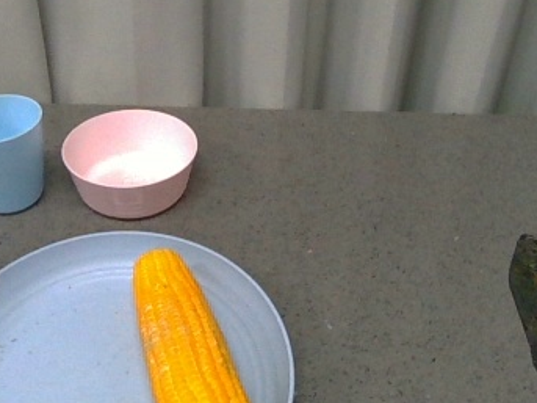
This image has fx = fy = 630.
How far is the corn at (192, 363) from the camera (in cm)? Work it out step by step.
Physical size ≈ 4.8 cm
Endpoints: (149, 375), (230, 354)
Apparent size = √((230 - 149)² + (375 - 354)²) = 84 px
Distance = focal length × physical size / apparent size = 630 × 4.8 / 84 = 36.0 cm
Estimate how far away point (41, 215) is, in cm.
54.2
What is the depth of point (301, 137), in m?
0.65
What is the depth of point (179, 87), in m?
0.69
